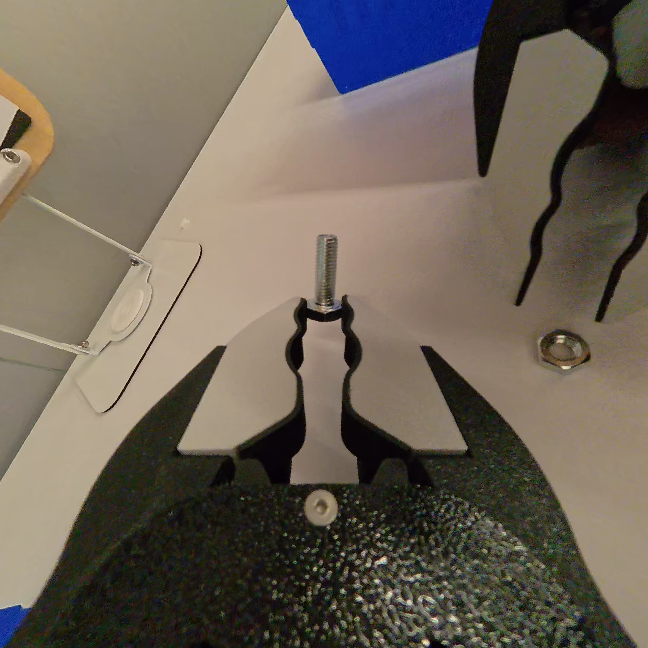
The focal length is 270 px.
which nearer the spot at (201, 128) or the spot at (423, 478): spot at (423, 478)
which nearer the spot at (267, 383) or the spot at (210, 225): spot at (267, 383)
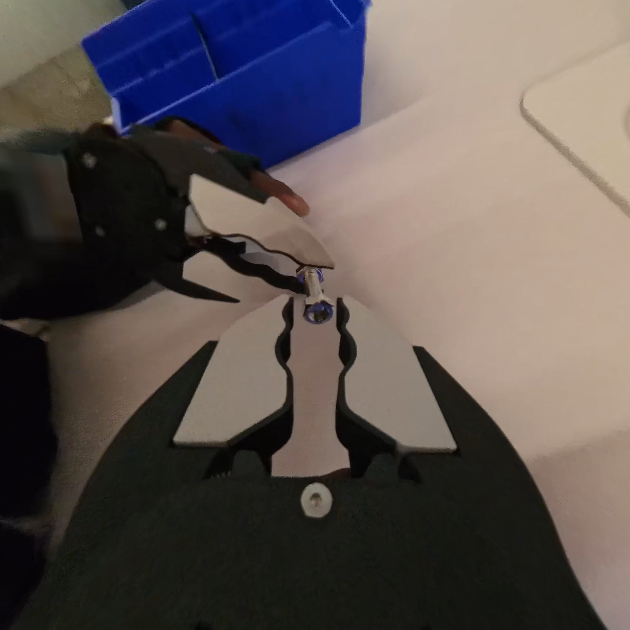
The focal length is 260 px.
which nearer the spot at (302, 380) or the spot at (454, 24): spot at (302, 380)
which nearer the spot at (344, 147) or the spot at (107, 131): spot at (107, 131)
